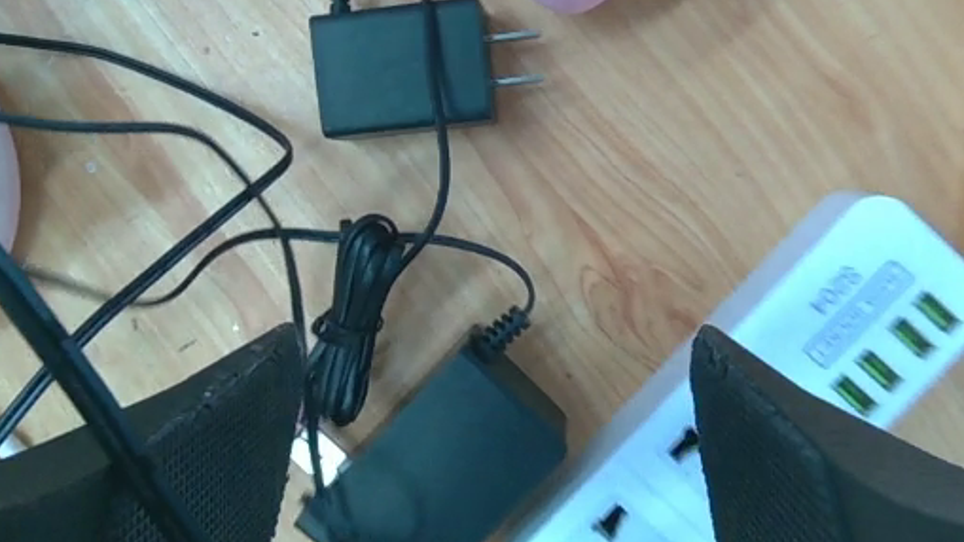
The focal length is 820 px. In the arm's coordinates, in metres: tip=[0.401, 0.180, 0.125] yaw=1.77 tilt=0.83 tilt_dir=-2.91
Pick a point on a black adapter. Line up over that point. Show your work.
Black adapter: pixel (442, 459)
Going straight down, the gripper lands at: (522, 285)
Gap right in the picture ≈ -0.020 m
Gap up in the picture ≈ -0.046 m
Picture right, in the arm's axes = (cos(yaw), sin(yaw)) = (cos(1.77), sin(1.77)) = (-0.198, 0.980)
Picture up, in the arm's axes = (-sin(yaw), cos(yaw)) = (-0.980, -0.198)
Move = gap right × picture right + gap up × picture up = -0.020 × (-0.198, 0.980) + (-0.046) × (-0.980, -0.198) = (0.049, -0.010) m
New position = tip + move = (0.401, 0.180) + (0.049, -0.010) = (0.450, 0.170) m
Length of the move = √(0.049² + (-0.010)²) = 0.050 m
Lined up before moving (within 0.02 m)? 0.050 ≥ 0.02, so no
